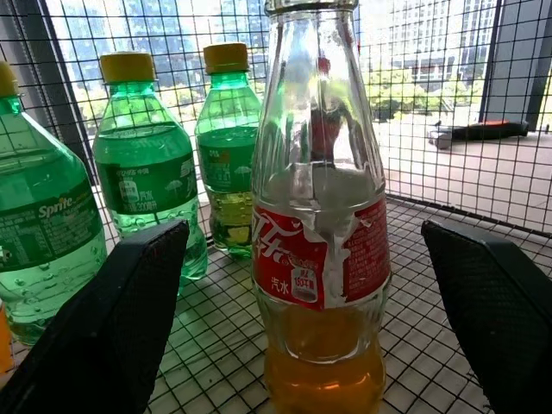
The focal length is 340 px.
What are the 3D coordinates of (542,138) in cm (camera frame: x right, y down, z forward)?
(42.1, -11.0, 52.9)

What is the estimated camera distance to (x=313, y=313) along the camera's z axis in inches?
4.76

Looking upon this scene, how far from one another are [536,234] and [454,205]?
0.075 m

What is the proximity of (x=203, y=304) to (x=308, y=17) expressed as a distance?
0.641ft

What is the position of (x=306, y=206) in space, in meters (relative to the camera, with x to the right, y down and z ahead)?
(0.010, 0.000, 0.108)

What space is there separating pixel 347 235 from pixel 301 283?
2.3 centimetres

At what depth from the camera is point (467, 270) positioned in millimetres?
78

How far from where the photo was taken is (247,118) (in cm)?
24.1

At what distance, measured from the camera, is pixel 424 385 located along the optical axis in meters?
0.164

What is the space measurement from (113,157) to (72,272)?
2.75 inches

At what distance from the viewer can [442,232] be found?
0.089m

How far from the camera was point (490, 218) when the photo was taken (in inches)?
12.26

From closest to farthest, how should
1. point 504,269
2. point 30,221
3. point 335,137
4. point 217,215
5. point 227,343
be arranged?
point 504,269
point 335,137
point 30,221
point 227,343
point 217,215

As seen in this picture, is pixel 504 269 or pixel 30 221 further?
pixel 30 221

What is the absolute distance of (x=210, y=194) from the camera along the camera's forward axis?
0.846ft

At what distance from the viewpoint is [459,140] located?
0.568 m

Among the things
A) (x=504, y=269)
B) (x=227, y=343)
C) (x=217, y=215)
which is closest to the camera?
(x=504, y=269)

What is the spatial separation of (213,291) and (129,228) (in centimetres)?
7.6

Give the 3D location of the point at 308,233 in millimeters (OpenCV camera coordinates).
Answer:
(10, 8, 110)

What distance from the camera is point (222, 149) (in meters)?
0.238

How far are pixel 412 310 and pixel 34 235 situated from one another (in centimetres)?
21.4

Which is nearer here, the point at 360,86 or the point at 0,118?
the point at 360,86

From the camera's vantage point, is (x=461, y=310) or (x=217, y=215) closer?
(x=461, y=310)
